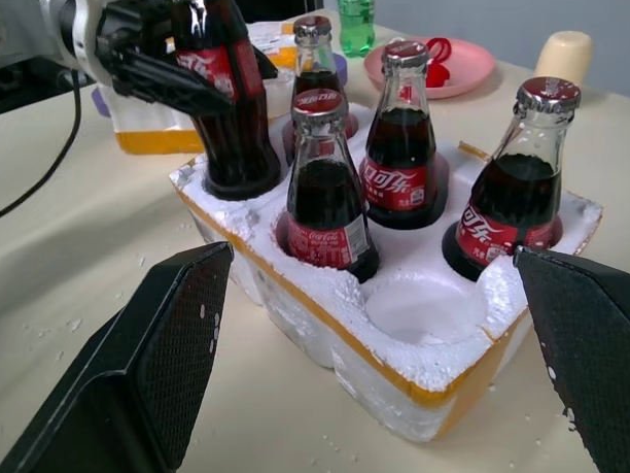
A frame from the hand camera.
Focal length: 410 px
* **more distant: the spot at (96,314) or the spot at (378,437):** the spot at (96,314)
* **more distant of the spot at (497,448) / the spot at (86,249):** the spot at (86,249)
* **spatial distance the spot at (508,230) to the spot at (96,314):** 13 inches
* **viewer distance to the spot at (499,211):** 9 inches
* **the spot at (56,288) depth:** 15 inches
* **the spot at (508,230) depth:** 9 inches
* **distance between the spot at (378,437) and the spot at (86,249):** 13 inches
